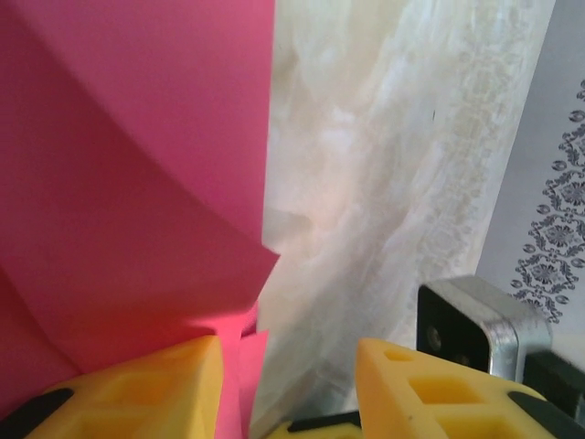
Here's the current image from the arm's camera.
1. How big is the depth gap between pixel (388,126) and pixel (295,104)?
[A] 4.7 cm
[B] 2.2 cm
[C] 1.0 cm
A
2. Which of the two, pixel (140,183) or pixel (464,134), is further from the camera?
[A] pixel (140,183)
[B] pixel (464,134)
B
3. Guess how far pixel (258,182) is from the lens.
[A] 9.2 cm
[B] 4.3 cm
A
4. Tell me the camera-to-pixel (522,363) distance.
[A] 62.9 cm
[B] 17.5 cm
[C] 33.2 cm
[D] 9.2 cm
D
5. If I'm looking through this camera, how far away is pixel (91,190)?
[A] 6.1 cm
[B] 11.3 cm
A
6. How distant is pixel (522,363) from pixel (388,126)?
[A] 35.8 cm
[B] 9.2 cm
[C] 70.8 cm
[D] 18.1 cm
B
